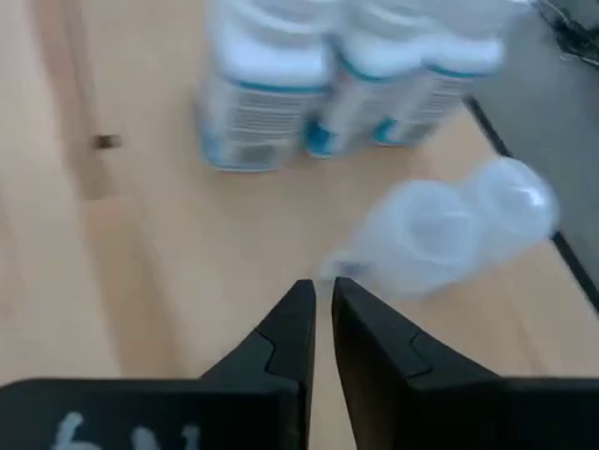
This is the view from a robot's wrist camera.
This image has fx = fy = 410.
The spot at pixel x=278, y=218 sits seventeen centimetres from the camera.
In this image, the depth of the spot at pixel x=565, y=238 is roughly one hundred seventy-one centimetres.
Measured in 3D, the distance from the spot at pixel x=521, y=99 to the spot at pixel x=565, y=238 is seventy-five centimetres.
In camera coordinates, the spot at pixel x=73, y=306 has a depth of twenty-six centimetres.
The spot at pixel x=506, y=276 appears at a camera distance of twenty centimetres.
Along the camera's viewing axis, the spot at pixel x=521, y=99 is two hundred three centimetres out.
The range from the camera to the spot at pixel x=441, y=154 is twenty-two centimetres.
